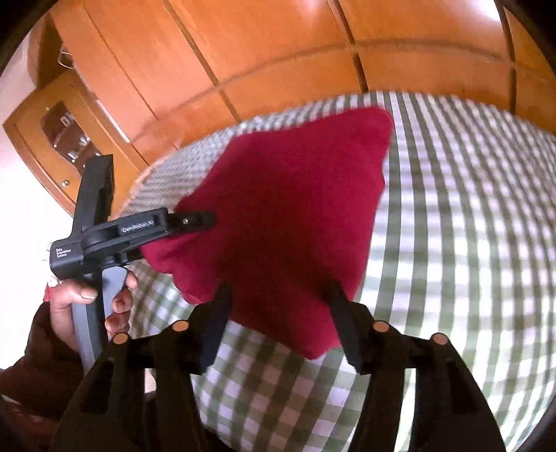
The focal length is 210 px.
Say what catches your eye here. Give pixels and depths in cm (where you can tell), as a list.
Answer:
- green-check bed cover [469,243]
- wooden wardrobe [261,52]: 38.2 cm

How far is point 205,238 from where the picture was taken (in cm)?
18.3

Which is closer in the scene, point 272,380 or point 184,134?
point 272,380

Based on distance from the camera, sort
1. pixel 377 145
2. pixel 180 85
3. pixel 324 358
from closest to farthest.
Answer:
pixel 324 358 → pixel 377 145 → pixel 180 85

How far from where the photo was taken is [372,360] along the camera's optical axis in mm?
61

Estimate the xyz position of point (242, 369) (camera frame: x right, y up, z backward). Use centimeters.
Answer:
(-3.4, -13.1, -17.4)

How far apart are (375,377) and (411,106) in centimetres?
44.1

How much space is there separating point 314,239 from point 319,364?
0.350ft

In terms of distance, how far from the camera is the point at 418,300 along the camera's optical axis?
5.92 inches

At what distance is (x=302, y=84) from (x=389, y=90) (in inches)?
8.25

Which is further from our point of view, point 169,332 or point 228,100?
point 228,100

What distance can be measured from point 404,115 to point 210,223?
0.366 metres

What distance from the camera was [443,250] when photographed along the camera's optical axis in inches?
6.36

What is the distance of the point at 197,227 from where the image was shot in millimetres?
173

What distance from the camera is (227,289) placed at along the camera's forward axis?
0.374 feet

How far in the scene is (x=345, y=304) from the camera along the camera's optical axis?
0.095 meters

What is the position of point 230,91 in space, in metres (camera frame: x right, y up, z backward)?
(-0.135, 0.410, -0.512)

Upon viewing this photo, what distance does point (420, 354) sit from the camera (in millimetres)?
60
